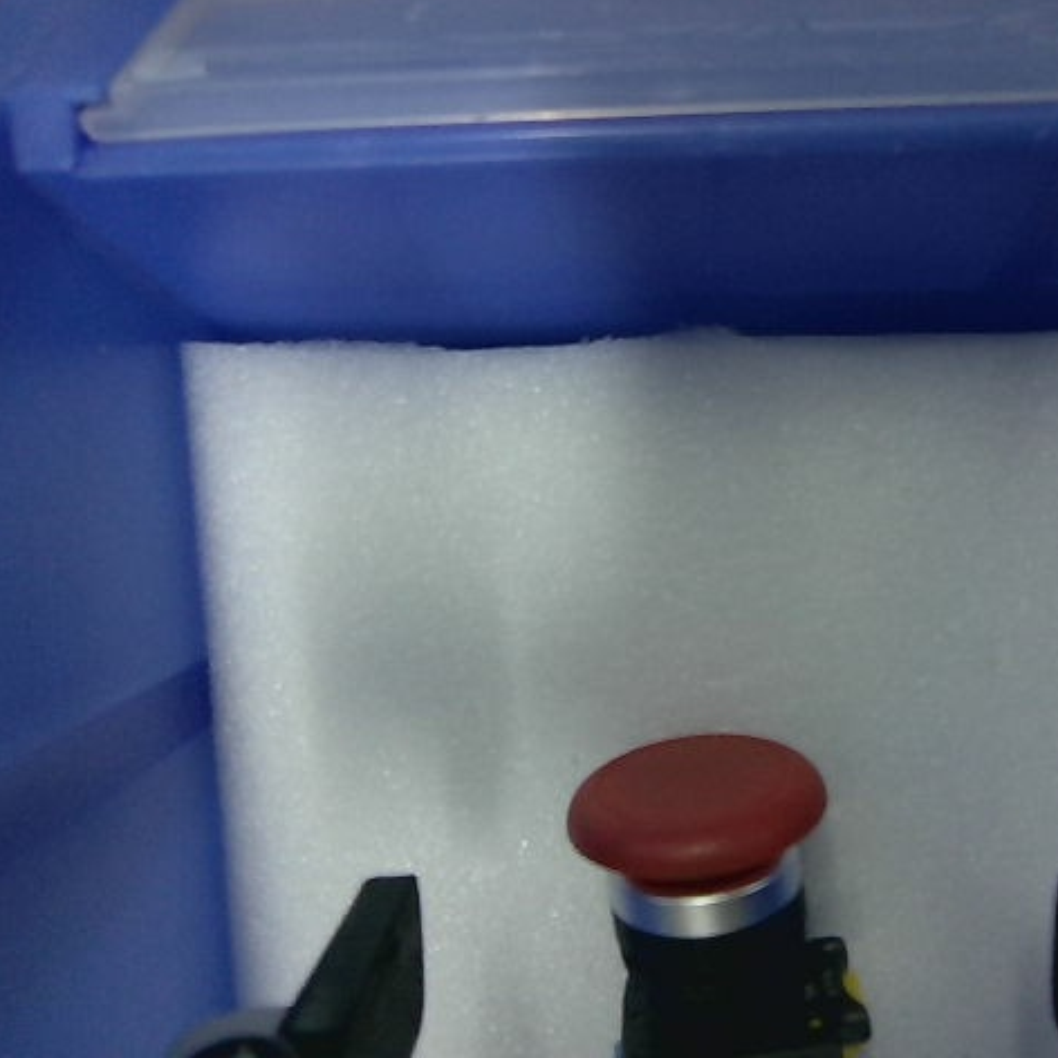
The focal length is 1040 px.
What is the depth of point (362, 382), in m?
0.166
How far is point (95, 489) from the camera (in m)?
0.143
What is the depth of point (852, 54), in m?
0.133
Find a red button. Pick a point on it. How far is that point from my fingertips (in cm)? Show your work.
Where the fingertips would meet: at (747, 897), depth ≈ 16.0 cm
Red button: at (689, 812), depth ≈ 14.4 cm
Forward = object depth − fingertip depth = 14.4 − 16.0 = -1.6 cm
Right of the fingertips ≈ -0.9 cm
Down from the fingertips ≈ -1.8 cm
Straight-line distance = √(forward² + right² + down²) = √((-1.6)² + (-0.9)² + (-1.8)²) = 2.6 cm
